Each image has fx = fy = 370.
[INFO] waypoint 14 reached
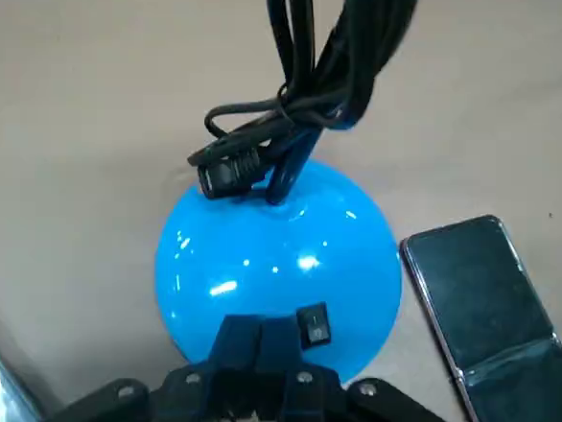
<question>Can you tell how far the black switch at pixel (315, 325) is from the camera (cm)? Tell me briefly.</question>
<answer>About 17.2 cm from the camera.</answer>
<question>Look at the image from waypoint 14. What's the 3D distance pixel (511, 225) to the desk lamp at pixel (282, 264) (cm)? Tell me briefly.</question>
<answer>Somewhere around 16.3 cm.</answer>
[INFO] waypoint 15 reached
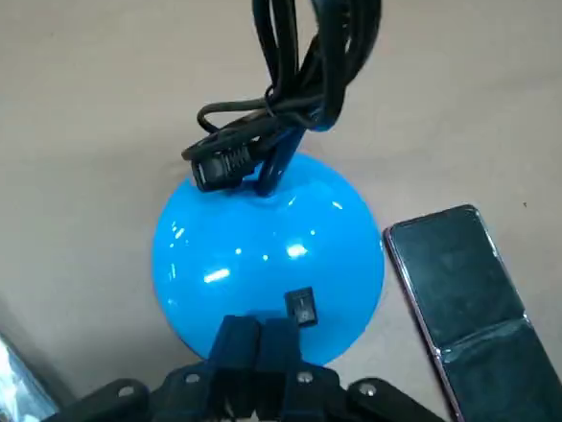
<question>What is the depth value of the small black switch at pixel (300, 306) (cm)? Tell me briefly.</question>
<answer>Around 18.6 cm.</answer>
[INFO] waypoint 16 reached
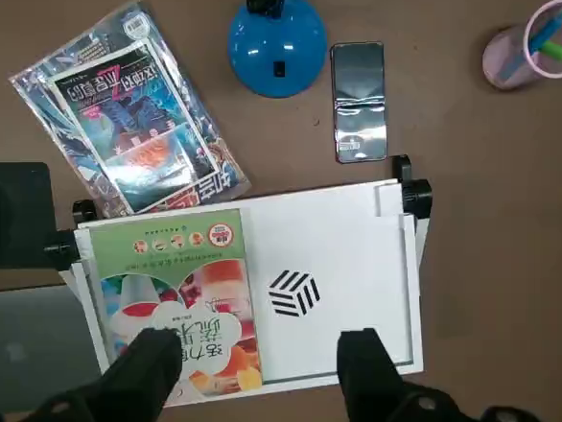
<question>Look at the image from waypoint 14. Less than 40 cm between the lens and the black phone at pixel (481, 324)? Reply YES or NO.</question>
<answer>YES</answer>
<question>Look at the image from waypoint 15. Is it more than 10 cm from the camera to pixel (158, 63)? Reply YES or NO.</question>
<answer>YES</answer>
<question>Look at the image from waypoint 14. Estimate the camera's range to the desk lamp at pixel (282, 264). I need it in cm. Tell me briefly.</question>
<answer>Maybe 21.2 cm.</answer>
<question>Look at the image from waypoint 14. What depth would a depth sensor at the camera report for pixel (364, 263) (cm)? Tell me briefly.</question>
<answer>Pixel (364, 263) sits about 21.6 cm away.</answer>
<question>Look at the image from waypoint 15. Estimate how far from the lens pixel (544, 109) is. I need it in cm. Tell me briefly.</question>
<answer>Roughly 31.4 cm.</answer>
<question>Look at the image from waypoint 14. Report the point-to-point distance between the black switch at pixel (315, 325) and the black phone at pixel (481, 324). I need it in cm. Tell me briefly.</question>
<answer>Approximately 11.3 cm.</answer>
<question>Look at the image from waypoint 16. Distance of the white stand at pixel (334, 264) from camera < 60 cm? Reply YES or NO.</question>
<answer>YES</answer>
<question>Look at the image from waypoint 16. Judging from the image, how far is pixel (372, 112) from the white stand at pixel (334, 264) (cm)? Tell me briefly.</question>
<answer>Close to 23.4 cm.</answer>
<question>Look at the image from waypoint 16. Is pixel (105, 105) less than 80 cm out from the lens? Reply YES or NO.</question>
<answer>YES</answer>
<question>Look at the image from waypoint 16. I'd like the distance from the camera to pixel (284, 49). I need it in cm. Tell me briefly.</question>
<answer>52.8 cm from the camera.</answer>
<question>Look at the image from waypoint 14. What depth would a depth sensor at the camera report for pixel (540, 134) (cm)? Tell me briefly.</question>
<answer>About 28.6 cm.</answer>
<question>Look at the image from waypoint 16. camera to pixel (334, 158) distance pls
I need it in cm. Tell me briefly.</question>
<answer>It's roughly 55.9 cm from the lens.</answer>
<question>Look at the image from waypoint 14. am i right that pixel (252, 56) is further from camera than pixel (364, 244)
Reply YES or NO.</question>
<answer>YES</answer>
